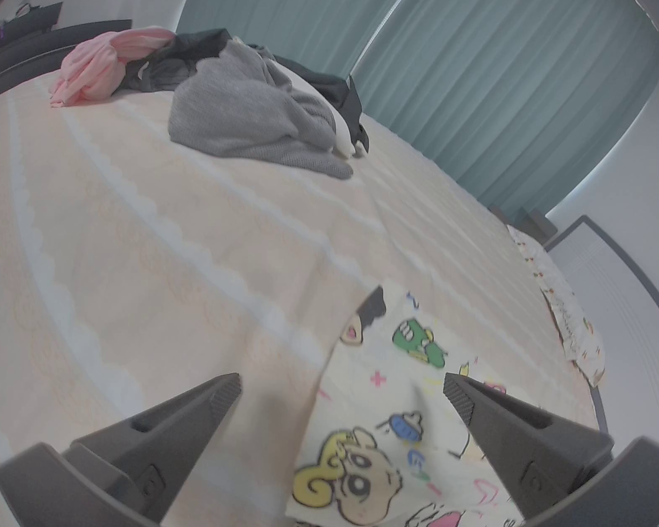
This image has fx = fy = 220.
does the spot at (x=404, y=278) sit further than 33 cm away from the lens No
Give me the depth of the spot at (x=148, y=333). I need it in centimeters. The depth is 8.3 cm.
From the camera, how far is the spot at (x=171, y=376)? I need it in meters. The camera is 0.077 m from the spot at (x=171, y=376).
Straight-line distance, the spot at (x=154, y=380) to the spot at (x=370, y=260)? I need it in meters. It comes to 0.175 m.
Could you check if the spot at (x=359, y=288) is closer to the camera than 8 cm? No
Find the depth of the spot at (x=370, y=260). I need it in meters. The camera is 0.194 m from the spot at (x=370, y=260).
